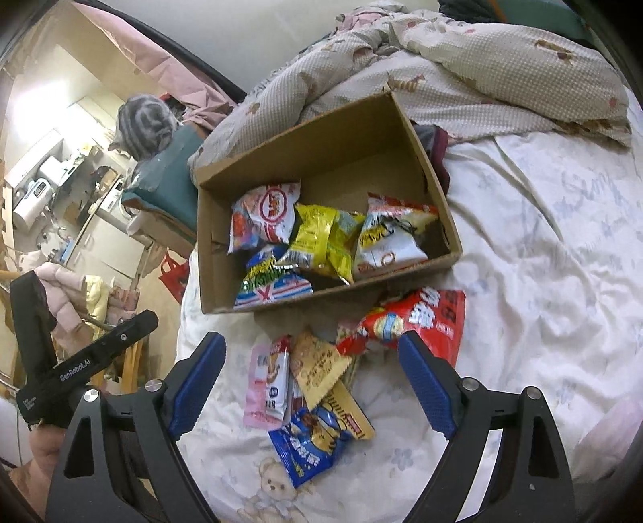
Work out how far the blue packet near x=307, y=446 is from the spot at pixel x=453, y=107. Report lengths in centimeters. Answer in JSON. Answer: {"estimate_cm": 52}
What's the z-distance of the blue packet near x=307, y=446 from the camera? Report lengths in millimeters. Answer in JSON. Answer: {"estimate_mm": 196}
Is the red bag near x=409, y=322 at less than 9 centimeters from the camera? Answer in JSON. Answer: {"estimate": false}
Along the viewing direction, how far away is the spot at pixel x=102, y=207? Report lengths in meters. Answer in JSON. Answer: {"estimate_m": 1.90}
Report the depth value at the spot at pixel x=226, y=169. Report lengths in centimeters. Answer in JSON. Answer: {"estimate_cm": 29}
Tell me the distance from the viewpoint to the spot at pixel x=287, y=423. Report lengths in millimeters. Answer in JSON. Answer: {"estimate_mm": 234}
